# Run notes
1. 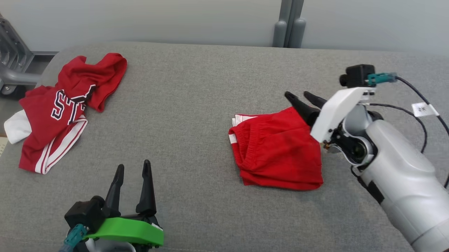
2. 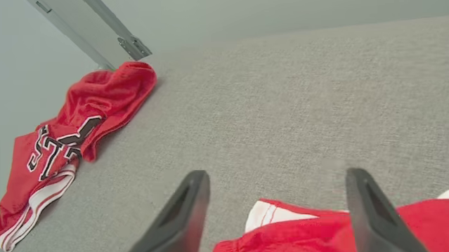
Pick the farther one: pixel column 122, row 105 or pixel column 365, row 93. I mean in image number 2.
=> pixel column 122, row 105
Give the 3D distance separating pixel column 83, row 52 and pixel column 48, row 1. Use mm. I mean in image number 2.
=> 126
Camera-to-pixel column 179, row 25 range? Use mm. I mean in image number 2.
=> 843
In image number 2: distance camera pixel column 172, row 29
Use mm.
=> 866
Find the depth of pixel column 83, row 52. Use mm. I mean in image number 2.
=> 885
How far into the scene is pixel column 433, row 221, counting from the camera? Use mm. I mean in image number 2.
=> 144
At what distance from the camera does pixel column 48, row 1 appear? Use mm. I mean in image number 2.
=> 831
